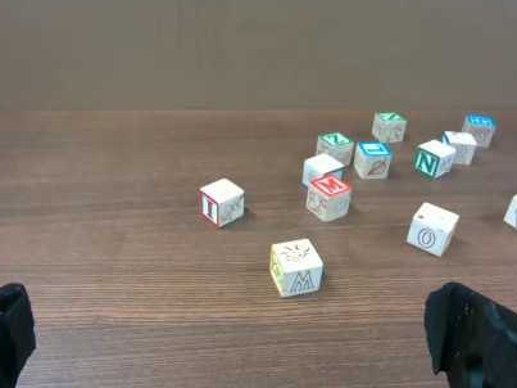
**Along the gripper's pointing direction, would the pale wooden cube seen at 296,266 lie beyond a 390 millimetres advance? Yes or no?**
no

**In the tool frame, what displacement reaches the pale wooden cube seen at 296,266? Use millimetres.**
right 44 / down 134 / forward 169

